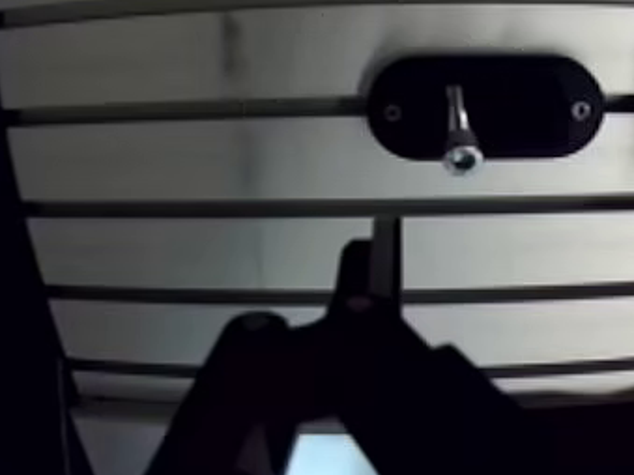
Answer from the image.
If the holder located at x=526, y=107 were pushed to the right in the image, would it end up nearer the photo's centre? no
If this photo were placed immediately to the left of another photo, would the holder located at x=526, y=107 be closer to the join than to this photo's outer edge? yes
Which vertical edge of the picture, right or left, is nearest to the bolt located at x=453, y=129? right
